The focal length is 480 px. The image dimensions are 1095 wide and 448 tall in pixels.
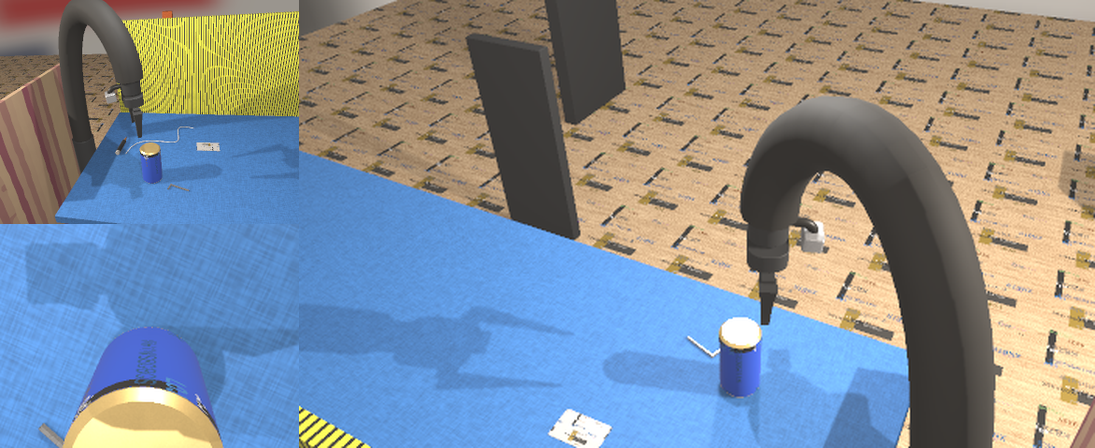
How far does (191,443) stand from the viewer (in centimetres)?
19.0

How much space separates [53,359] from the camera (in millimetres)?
311

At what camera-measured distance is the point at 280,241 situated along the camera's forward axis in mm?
291

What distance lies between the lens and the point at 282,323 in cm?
30.3
